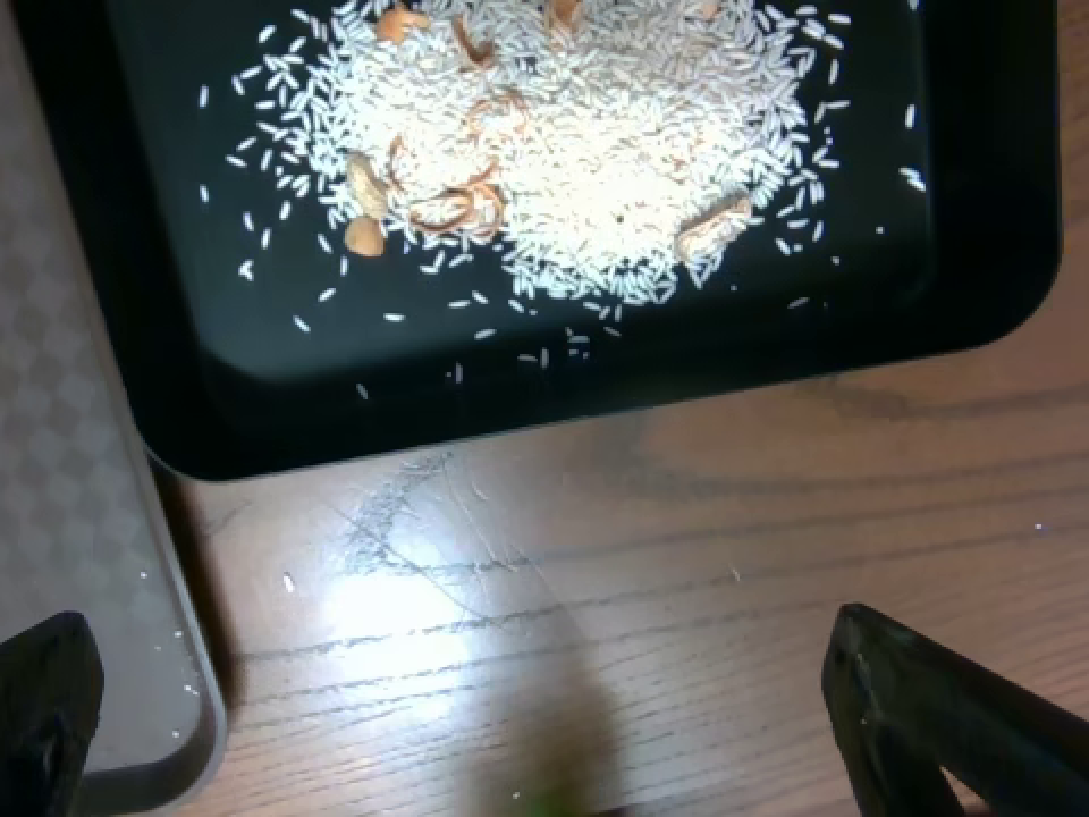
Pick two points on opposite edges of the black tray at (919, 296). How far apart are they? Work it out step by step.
True size ≈ 28.8 cm
Opposite edges: (82, 240), (1060, 240)
Size in pixels = 1060 − 82 = 978 px
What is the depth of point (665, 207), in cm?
23.9
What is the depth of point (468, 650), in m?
0.28
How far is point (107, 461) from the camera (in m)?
0.27
